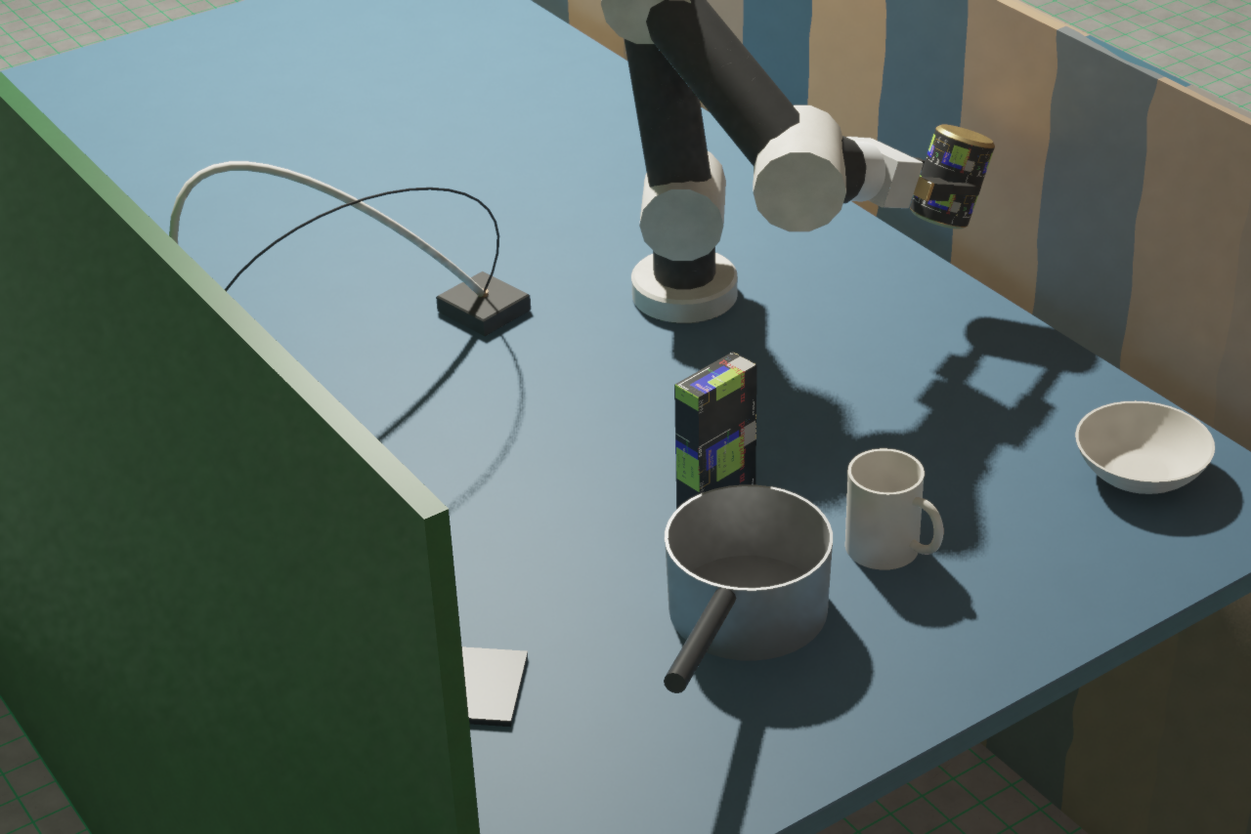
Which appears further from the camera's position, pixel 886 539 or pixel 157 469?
pixel 886 539

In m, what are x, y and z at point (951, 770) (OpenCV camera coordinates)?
(0.475, 0.515, 3.114)

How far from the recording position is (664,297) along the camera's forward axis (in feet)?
8.676

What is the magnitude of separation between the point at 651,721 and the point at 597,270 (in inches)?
33.07

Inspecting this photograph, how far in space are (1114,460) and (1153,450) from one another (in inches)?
1.93

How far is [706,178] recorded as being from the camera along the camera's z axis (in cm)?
258.6

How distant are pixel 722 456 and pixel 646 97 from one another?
483mm

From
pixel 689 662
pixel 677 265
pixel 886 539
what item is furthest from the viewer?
pixel 677 265

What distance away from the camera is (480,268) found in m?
2.779

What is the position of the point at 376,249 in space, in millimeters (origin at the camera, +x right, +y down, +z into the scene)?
(-329, -221, 2825)

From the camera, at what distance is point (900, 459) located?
226.5 cm

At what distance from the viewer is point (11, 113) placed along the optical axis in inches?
80.18

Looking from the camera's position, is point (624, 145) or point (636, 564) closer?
point (636, 564)

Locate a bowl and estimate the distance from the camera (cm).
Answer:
[1144, 446], 241.4 cm

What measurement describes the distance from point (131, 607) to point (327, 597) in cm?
67.6

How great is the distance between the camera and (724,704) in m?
2.102

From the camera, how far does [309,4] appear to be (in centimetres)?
345.3

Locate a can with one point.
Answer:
[954,165]

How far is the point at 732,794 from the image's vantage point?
78.87 inches
